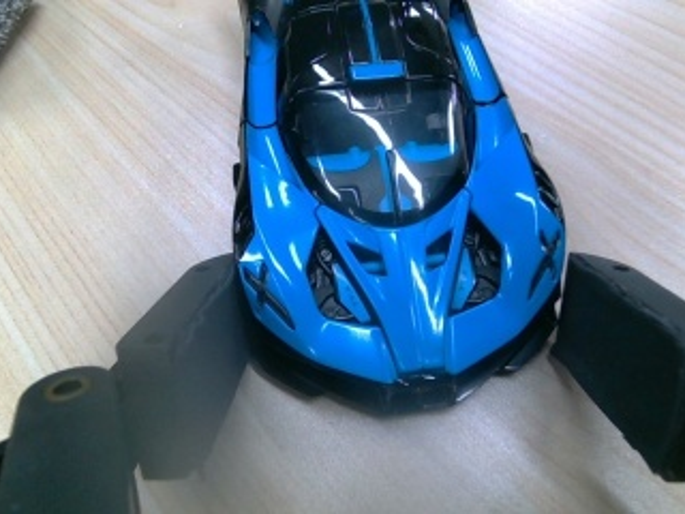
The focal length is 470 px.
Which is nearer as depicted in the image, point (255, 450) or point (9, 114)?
point (255, 450)

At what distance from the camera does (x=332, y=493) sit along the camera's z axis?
9.1cm

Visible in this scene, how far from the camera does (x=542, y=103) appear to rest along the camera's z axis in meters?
0.14

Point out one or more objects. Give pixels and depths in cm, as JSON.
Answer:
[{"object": "car", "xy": [392, 161], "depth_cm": 9.7}]

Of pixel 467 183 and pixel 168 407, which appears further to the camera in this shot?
pixel 467 183

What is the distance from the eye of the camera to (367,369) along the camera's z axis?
87 millimetres

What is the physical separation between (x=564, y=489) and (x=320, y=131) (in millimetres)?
88

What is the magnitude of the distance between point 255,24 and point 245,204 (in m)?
0.06

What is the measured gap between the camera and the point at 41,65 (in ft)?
0.53

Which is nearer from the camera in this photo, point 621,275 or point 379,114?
point 621,275

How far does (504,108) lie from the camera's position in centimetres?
9.9

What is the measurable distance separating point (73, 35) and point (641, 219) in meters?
0.19

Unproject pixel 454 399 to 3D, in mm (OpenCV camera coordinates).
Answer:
(22, 28, 89)

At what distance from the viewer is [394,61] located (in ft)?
0.34

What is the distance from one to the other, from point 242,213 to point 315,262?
1.7 centimetres

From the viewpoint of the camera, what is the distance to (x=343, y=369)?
0.09 meters

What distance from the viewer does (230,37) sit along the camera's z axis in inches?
6.42

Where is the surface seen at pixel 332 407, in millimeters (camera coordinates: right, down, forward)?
(-2, 32, 99)
